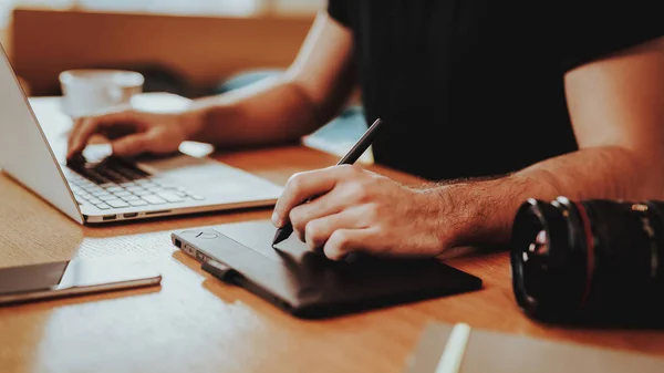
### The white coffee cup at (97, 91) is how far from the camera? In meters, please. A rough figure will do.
Depth: 1.37m.

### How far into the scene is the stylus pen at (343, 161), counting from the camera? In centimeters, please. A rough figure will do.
92cm, roughly.

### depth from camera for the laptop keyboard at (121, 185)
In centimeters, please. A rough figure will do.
103cm or so.

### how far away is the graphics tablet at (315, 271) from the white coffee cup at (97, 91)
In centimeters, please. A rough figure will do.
Best guess: 63cm.

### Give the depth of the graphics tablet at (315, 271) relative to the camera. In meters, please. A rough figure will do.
The graphics tablet at (315, 271) sits about 0.82m away.

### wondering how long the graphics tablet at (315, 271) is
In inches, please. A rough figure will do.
Roughly 8in.

